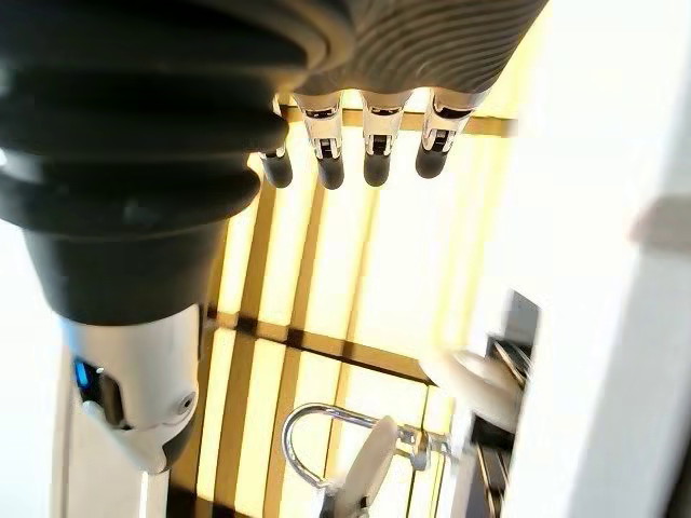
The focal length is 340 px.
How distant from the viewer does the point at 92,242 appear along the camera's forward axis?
6.1cm

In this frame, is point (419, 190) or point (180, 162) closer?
point (180, 162)

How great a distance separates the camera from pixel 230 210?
70mm

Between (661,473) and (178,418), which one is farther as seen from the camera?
(661,473)

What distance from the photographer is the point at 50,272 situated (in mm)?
68

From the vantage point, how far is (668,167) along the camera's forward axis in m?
0.173

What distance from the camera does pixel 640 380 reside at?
181mm

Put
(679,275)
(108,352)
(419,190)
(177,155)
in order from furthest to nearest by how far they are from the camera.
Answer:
(419,190)
(679,275)
(108,352)
(177,155)

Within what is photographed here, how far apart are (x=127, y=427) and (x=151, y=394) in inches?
0.51

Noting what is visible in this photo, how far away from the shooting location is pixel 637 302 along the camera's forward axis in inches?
7.05

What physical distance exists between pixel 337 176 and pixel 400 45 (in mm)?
104

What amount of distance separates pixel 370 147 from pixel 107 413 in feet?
0.472

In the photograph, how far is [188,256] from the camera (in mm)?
73

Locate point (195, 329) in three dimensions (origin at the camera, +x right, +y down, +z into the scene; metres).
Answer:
(-0.035, 0.014, 0.089)

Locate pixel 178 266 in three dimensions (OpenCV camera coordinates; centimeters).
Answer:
(-3.2, -0.2, 7.3)

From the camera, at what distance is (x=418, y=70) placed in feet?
0.283

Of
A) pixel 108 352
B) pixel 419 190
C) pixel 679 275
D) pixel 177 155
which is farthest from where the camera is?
pixel 419 190

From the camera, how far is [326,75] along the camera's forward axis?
8.8 centimetres

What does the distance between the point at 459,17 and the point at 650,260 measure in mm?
179

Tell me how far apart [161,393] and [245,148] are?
0.067m

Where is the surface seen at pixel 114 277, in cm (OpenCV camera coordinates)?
(-4.3, 0.0, 6.9)

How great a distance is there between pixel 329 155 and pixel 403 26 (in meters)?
0.094
